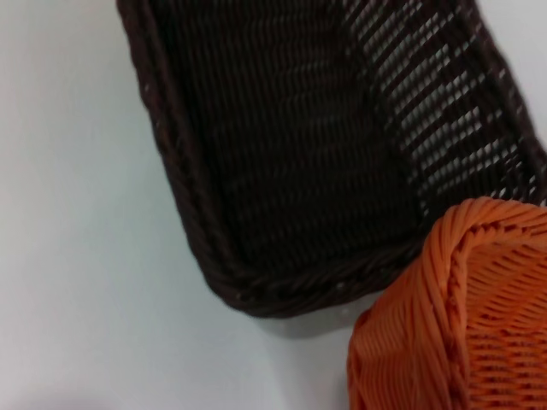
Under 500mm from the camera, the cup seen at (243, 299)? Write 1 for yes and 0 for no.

I can't tell, because I don't see any cup.

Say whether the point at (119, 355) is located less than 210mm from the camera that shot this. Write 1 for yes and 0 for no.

0

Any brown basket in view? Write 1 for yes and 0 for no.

1

